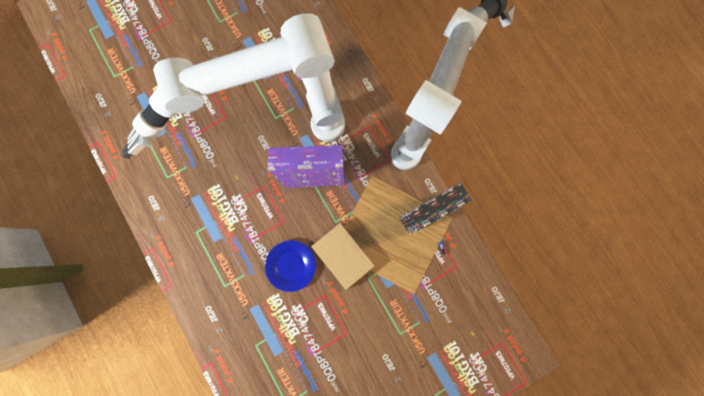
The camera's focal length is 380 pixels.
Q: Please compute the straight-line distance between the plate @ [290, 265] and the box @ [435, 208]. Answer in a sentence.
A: The straight-line distance between the plate @ [290, 265] and the box @ [435, 208] is 0.488m.
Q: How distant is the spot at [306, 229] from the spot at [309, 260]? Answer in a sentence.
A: A straight line from the spot at [309, 260] to the spot at [306, 229] would be 0.100m long.
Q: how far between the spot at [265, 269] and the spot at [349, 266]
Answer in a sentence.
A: The distance separating the spot at [265, 269] and the spot at [349, 266] is roughly 0.261m.
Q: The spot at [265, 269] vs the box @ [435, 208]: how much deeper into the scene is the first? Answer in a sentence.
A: The difference in camera distance, the spot at [265, 269] minus the box @ [435, 208], is 0.161m.
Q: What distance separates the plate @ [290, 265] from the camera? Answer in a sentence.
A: From the viewpoint of this photo, the plate @ [290, 265] is 1.188m away.
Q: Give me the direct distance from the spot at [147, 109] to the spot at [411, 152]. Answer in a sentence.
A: Between the spot at [147, 109] and the spot at [411, 152], the distance is 0.675m.
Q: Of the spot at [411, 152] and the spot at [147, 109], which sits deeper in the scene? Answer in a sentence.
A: Comparing the spot at [147, 109] and the spot at [411, 152], the more distant object is the spot at [411, 152].
